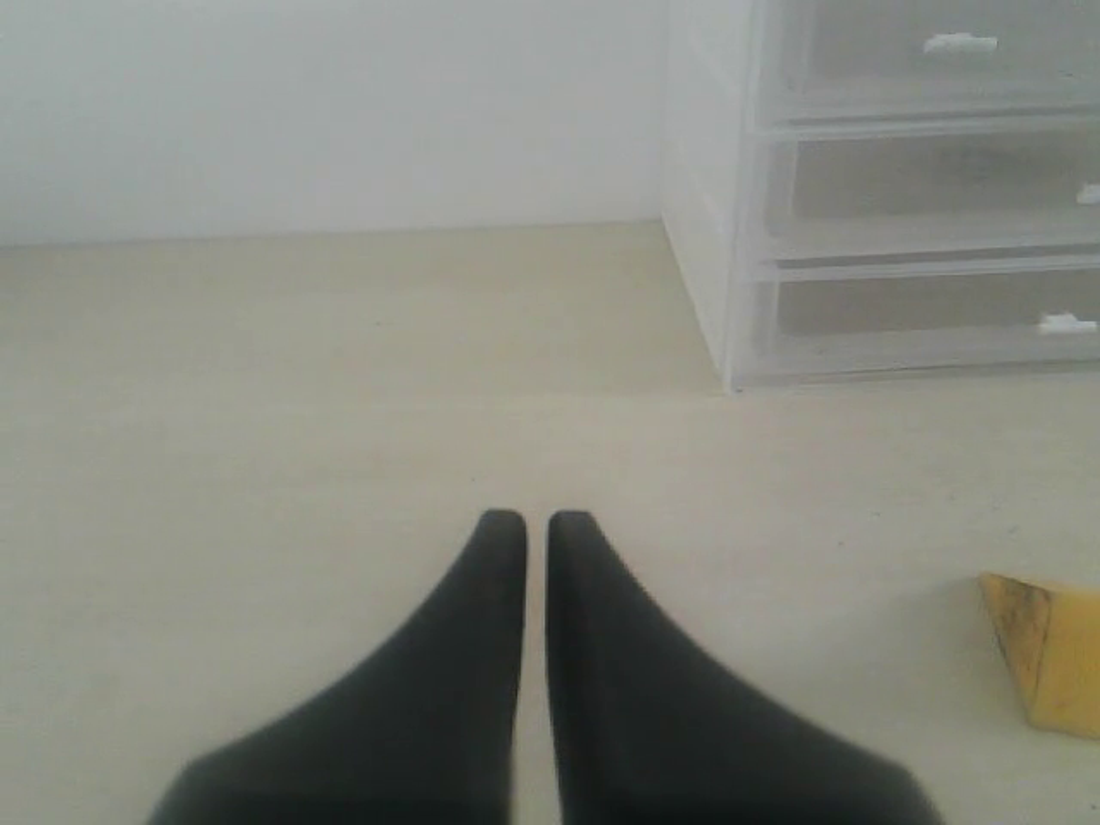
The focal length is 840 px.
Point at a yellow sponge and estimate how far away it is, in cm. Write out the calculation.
Location: (1049, 623)
Endpoints: (1039, 583), (1039, 727)
Span in pixels = 727 − 583 = 144 px
True span ≈ 5.1 cm
Distance from the camera = focal length × true span / span in pixels = 840 × 5.1 / 144 = 29.8 cm
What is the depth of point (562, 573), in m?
0.10
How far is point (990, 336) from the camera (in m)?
0.47
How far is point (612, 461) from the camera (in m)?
0.44
